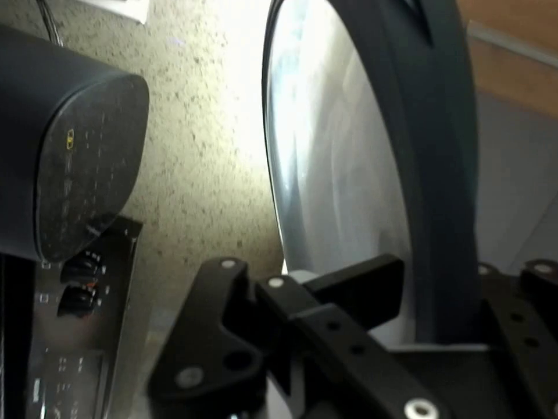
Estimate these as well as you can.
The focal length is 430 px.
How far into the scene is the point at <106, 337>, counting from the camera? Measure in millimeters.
~805 millimeters

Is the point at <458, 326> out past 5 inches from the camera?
Nope

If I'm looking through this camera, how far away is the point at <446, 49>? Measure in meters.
~0.094 meters

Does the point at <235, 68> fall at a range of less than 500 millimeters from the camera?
Nope

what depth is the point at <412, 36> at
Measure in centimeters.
~9.4 centimeters

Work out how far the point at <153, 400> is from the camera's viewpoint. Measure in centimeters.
~8.0 centimeters

